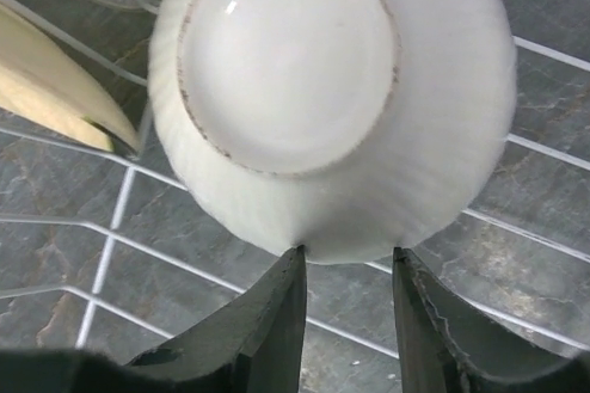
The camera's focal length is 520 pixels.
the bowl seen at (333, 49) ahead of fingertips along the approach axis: 2.5 cm
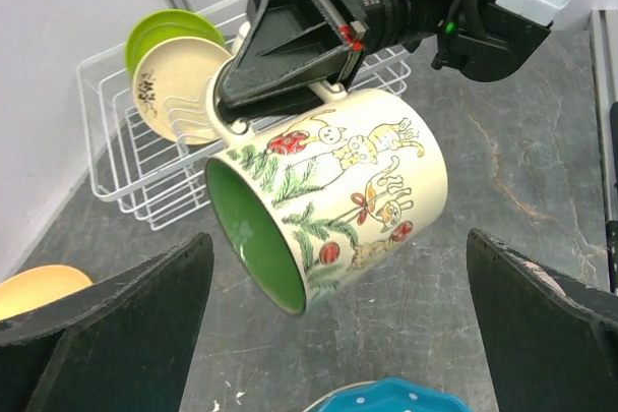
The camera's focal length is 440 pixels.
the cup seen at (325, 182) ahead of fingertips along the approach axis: 6.1 cm
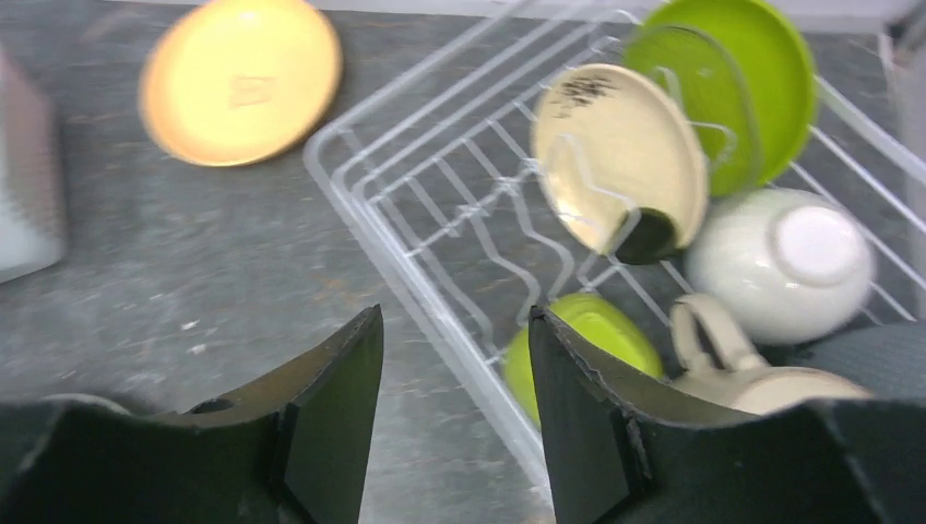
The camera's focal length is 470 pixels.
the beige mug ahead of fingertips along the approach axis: 1.8 cm
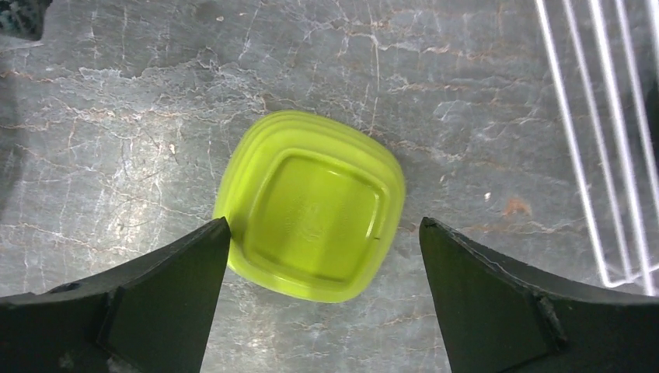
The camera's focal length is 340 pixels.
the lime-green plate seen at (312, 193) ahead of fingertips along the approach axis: 1.3 cm
